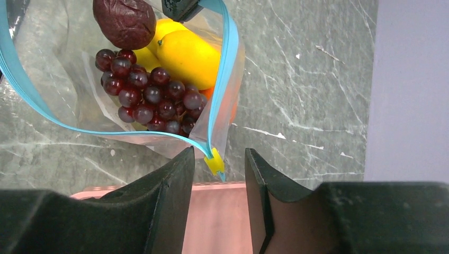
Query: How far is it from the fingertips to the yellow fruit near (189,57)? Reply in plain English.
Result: The fingertips are 14.3 cm from the yellow fruit near (189,57).
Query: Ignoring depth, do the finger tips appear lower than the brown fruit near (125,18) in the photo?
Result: Yes.
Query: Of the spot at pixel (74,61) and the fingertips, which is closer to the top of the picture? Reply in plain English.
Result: The spot at pixel (74,61) is closer to the top edge than the fingertips.
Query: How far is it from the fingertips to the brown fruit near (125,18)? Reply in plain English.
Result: The fingertips are 16.2 cm from the brown fruit near (125,18).
